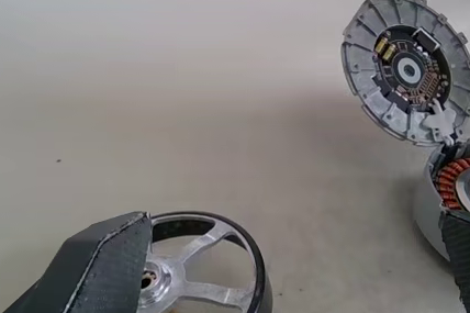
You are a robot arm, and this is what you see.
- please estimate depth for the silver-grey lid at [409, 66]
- about 22.8 centimeters
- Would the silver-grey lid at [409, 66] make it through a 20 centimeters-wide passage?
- yes
